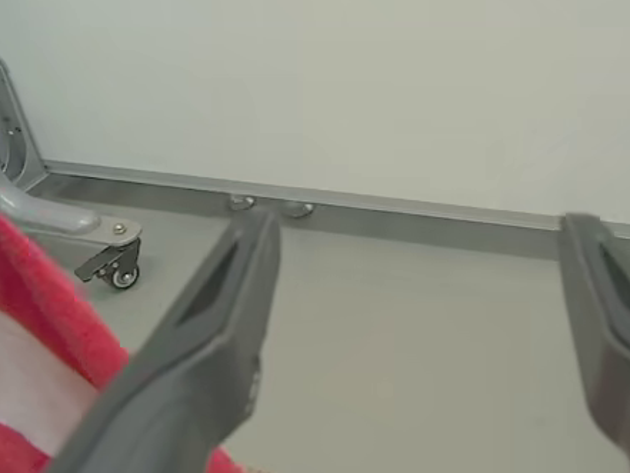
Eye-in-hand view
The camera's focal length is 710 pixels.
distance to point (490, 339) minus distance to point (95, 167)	-24cm
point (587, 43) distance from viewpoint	63cm
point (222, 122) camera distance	84cm
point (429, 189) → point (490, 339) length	18cm
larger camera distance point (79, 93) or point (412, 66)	Point (79, 93)
